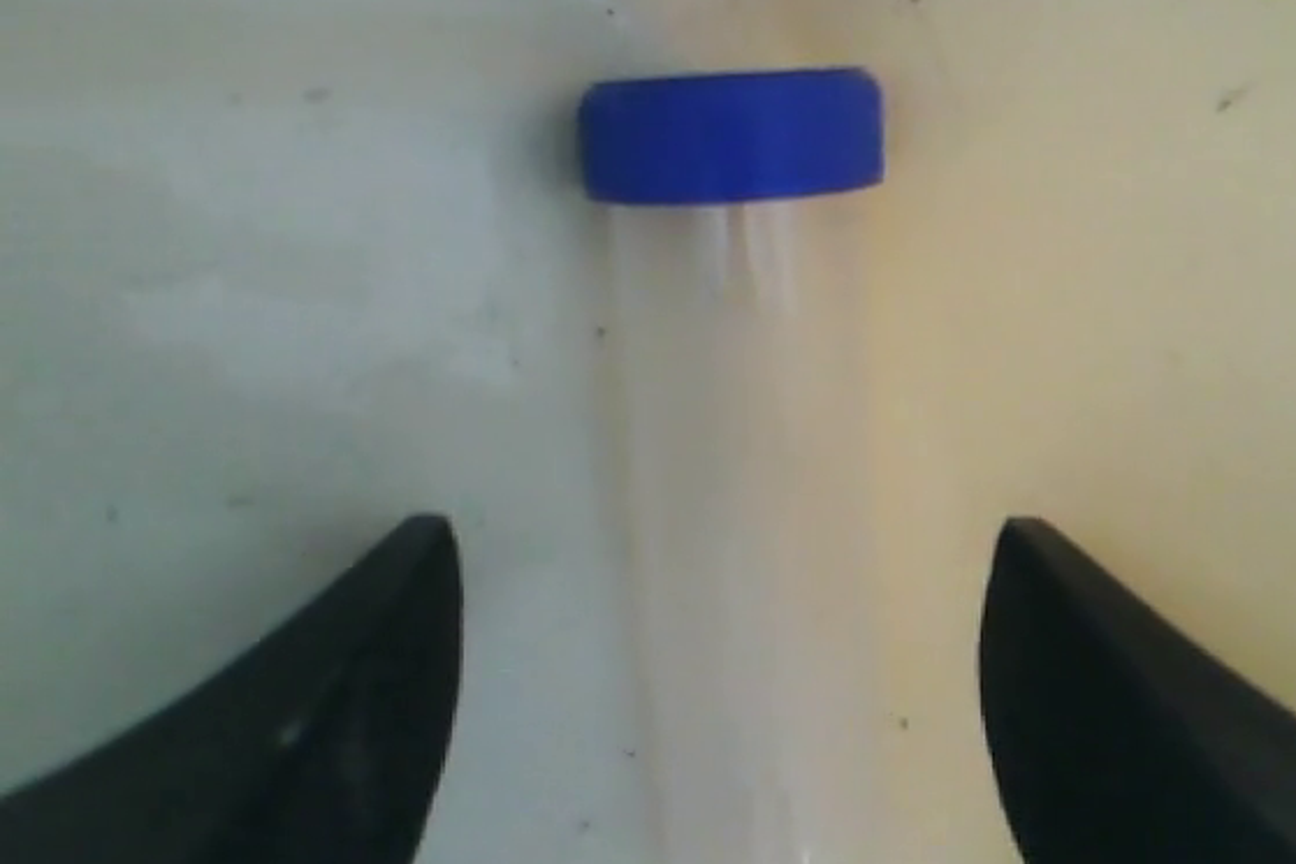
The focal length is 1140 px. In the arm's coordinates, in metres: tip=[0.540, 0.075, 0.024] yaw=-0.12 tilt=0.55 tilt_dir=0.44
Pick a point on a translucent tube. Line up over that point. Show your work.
Translucent tube: at (708, 466)
Going straight down, the gripper lands at: (642, 541)
Gap right in the picture ≈ 0.008 m
Gap up in the picture ≈ 0.010 m
Picture right, in the arm's axes = (cos(yaw), sin(yaw)) = (cos(-0.12), sin(-0.12)) = (0.993, -0.120)
Picture up, in the arm's axes = (-sin(yaw), cos(yaw)) = (0.120, 0.993)
Move = gap right * picture right + gap up * picture up = 0.008 * (0.993, -0.120) + 0.010 * (0.120, 0.993) = (0.009, 0.009) m
New position = tip + move = (0.540, 0.075) + (0.009, 0.009) = (0.549, 0.084) m
Length of the move = sqrt(0.009^2 + 0.009^2) = 0.013 m
Lined up already (within 0.02 m)? 0.013 < 0.02, so yes
